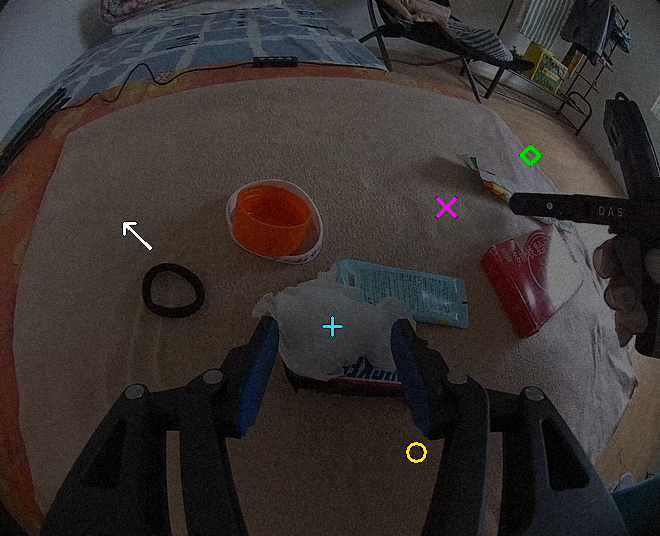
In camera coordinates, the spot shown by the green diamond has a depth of 0.338m.
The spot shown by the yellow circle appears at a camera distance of 0.128m.
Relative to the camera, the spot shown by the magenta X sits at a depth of 0.219m.
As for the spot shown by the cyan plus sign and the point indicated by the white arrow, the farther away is the point indicated by the white arrow.
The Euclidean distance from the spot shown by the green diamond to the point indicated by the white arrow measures 0.537m.
